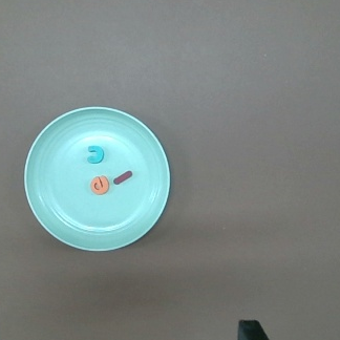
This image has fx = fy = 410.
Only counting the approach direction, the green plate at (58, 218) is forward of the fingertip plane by 40.3 centimeters.
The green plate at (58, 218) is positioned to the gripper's left.
